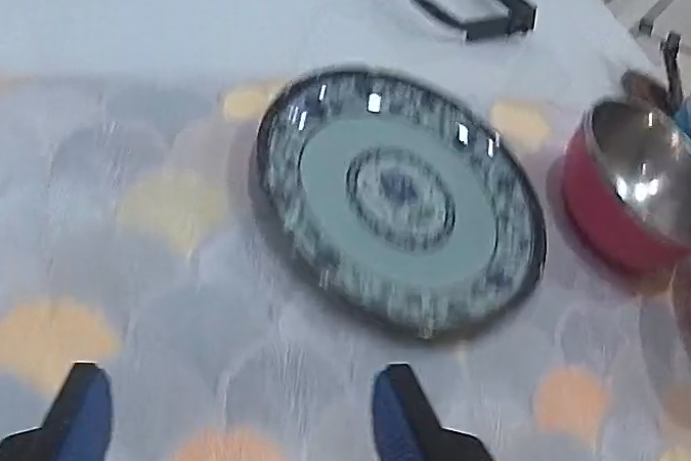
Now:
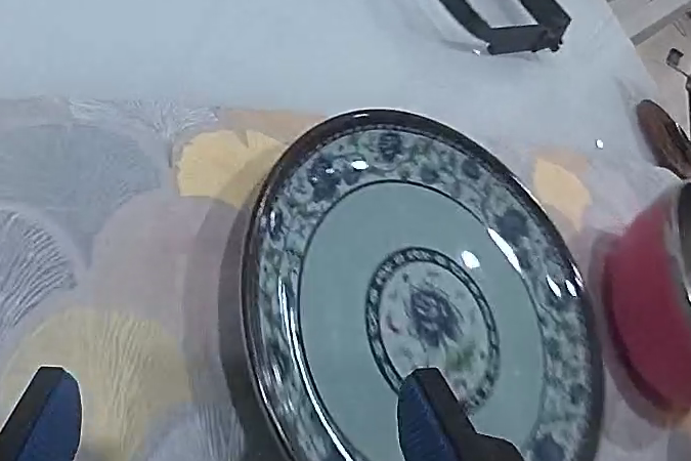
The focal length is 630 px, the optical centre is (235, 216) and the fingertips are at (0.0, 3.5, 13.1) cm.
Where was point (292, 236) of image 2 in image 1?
[292, 142]
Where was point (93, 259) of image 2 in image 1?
[172, 150]
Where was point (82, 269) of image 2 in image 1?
[166, 154]
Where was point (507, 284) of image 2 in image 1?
[461, 174]
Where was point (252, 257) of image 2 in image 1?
[262, 143]
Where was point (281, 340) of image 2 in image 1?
[285, 191]
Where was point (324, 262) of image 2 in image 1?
[316, 157]
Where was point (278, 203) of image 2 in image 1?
[281, 118]
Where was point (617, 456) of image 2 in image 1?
[582, 305]
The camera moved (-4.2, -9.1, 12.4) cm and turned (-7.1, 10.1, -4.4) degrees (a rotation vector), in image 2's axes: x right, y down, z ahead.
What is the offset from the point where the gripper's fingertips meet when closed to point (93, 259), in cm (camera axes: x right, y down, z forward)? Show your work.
Same point in image 1: (172, 150)
Lens distortion: small
Without the rotation = (172, 150) rotated by (7.1, -10.1, 4.4) degrees = (63, 56)
Shift in y = 56 - 259 = -203 px
Pixels from centre = 56 - 216 = -160 px
Depth = (focal length * move down - pixels from centre * move ahead) / shift = (630 * (-9.1) - (-160) * 12.4) / (-203) = (-5733 - (-1984)) / (-203) = -3749 / (-203) = 18.5 cm
Right of the camera = (x - centre x) * depth / focal length = (93 - 235) * 18.5 / 630 = -4.2 cm
Down from the camera = (y - centre y) * depth / focal length = (259 - 216) * 18.5 / 630 = 1.3 cm
From the fingertips = (right, down, depth) - fingertips = (-4.2, 1.3, 18.5) - (0.0, 3.5, 13.1) = (-4.2, -2.2, 5.4) cm
If I closed now, would that point be between the fingertips? no
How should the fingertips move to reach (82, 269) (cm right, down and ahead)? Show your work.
Same point in image 1: (166, 154)
Lens distortion: small
Without the rotation = (166, 154) rotated by (7.1, -10.1, 4.4) degrees = (56, 60)
Shift in y = 60 - 269 = -209 px
Pixels from centre = 60 - 216 = -156 px
Depth = (focal length * move down - pixels from centre * move ahead) / shift = (630 * (-9.1) - (-156) * 12.4) / (-209) = (-5733 - (-1934.4)) / (-209) = -3798.6 / (-209) = 18.2 cm
Right of the camera = (x - centre x) * depth / focal length = (82 - 235) * 18.2 / 630 = -4.4 cm
Down from the camera = (y - centre y) * depth / focal length = (269 - 216) * 18.2 / 630 = 1.5 cm
From the fingertips = (right, down, depth) - fingertips = (-4.4, 1.5, 18.2) - (0.0, 3.5, 13.1) = (-4.4, -2.0, 5.1) cm
If I closed now, would that point be between the fingertips? no
